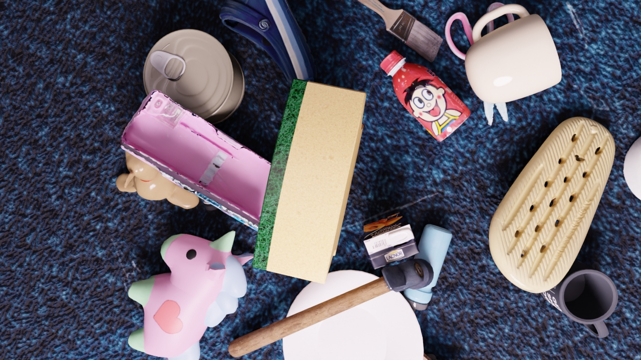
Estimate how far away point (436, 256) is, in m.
0.64
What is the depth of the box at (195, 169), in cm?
59.9
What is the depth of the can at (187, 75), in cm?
66.4
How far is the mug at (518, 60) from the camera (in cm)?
59.7
